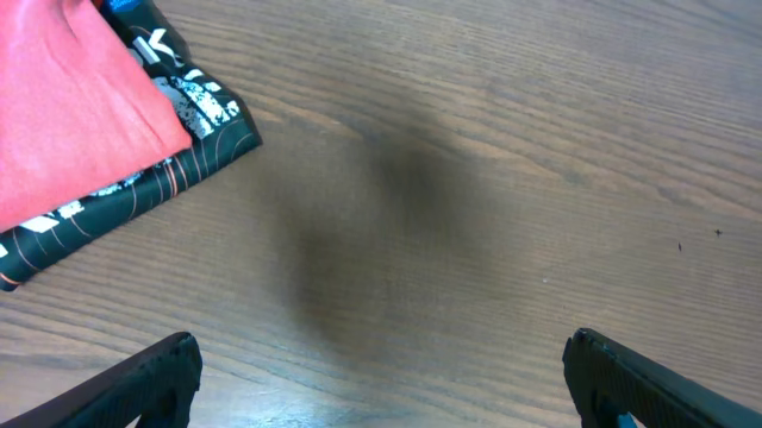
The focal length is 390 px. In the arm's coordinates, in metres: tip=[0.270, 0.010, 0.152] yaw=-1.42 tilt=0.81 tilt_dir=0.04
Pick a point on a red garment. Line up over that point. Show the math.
Red garment: at (91, 126)
Going straight down, the gripper lands at: (351, 353)
Gap right in the picture ≈ -0.149 m
Gap up in the picture ≈ 0.114 m
Picture right, in the arm's axes = (cos(yaw), sin(yaw)) = (cos(-1.42), sin(-1.42)) = (0.150, -0.989)
Picture up, in the arm's axes = (-sin(yaw), cos(yaw)) = (0.989, 0.150)
Move = gap right · picture right + gap up · picture up = -0.149 · (0.150, -0.989) + 0.114 · (0.989, 0.150) = (0.090, 0.164) m
Goal = tip + move = (0.270, 0.010) + (0.090, 0.164) = (0.360, 0.174) m
Length of the move = √(0.090² + 0.164²) = 0.187 m
Lined up to begin with (within 0.02 m)? 0.187 ≥ 0.02, so no
